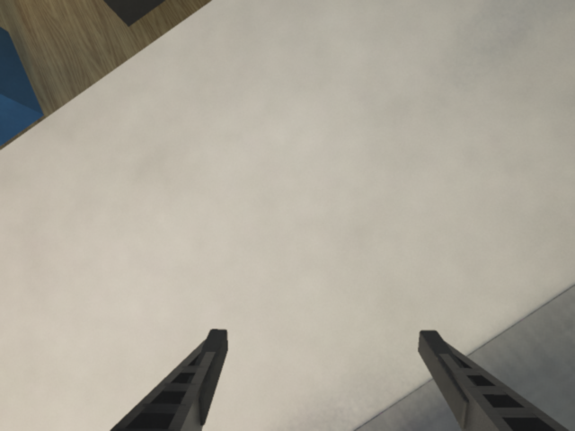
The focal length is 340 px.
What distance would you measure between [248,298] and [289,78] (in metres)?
0.14

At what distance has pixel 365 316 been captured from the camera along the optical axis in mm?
184

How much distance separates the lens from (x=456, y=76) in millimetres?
193

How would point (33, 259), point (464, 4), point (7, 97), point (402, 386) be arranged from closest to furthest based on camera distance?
point (402, 386) → point (464, 4) → point (33, 259) → point (7, 97)

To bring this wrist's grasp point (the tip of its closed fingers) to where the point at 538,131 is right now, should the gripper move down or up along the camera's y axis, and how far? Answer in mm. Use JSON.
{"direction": "up", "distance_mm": 91}

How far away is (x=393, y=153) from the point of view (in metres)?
0.19

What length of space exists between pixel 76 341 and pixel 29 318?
0.04 metres

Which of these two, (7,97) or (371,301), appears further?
(7,97)

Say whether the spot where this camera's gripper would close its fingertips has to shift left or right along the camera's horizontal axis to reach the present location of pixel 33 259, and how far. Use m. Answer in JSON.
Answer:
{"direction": "left", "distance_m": 0.185}

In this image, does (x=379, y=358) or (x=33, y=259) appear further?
(x=33, y=259)

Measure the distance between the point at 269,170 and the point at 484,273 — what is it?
129 mm

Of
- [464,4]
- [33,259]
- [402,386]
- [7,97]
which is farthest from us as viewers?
[7,97]

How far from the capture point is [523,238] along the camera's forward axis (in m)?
0.17

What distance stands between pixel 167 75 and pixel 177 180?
0.07 metres

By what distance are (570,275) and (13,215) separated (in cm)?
34.1

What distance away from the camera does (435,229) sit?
0.18 metres

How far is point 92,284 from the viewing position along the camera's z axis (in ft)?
0.72

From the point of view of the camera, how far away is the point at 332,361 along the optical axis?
184 millimetres

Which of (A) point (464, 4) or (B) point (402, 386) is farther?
(A) point (464, 4)

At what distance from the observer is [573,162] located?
17.5cm

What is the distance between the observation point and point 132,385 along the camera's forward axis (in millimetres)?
205

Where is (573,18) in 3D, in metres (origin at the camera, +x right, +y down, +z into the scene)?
(0.154, -0.106, 0.185)

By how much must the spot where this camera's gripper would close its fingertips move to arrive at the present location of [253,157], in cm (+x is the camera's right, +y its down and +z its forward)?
(-3.4, -8.2, 8.3)

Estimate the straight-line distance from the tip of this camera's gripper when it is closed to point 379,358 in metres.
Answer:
0.07

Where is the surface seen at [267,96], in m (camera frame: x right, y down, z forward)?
(-0.013, -0.075, 0.215)

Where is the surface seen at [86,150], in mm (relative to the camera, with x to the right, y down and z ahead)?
(-139, -45, 237)

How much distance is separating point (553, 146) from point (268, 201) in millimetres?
154
